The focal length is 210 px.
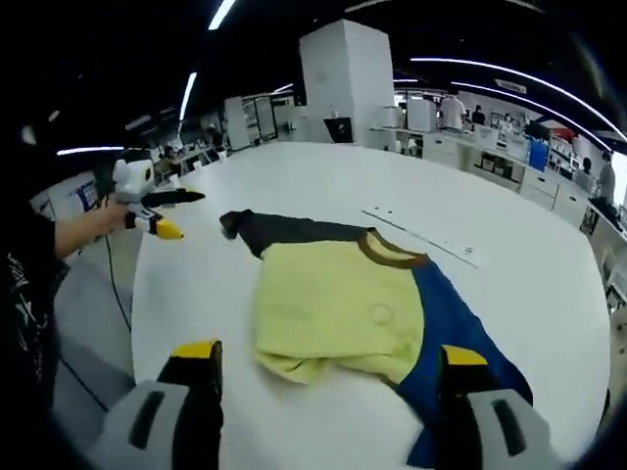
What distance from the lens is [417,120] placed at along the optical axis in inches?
69.24

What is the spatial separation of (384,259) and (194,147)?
18.679ft

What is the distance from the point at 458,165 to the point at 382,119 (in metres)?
1.073

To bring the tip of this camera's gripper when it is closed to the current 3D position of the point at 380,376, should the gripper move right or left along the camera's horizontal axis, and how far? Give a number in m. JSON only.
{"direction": "right", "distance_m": 0.049}

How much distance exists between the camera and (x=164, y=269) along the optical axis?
375mm

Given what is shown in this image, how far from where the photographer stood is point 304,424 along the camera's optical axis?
0.502ft

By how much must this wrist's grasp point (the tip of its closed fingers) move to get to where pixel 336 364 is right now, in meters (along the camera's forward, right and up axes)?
(0.078, 0.002, -0.072)

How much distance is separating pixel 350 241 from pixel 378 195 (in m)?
0.232

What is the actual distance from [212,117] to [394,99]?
500.9 cm

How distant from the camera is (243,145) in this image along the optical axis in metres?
5.351

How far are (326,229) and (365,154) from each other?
0.734 m

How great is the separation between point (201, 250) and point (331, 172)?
1.734 feet

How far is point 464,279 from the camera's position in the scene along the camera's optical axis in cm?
27.8

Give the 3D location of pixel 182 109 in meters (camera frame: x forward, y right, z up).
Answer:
(3.740, -4.021, 4.022)

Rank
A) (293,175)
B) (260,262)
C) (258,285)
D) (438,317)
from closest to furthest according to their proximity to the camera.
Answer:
(438,317) → (258,285) → (260,262) → (293,175)

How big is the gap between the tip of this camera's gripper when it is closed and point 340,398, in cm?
10.8

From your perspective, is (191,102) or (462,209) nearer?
(462,209)

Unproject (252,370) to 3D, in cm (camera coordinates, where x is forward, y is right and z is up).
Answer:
(20.5, -8.6, -14.2)

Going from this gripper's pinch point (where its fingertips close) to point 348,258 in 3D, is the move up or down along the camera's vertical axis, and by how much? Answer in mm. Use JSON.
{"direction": "up", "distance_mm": 42}

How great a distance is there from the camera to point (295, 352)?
0.612 feet

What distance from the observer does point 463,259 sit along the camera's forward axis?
312 mm

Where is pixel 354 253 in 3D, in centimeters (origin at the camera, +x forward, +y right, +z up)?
(35.0, 5.0, -0.4)

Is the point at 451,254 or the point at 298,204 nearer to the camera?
the point at 451,254

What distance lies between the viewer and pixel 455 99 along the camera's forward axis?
2465mm

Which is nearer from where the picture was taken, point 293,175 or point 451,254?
point 451,254

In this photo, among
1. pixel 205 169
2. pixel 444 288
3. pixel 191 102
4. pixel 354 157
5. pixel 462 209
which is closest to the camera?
pixel 444 288

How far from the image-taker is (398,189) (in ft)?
1.848
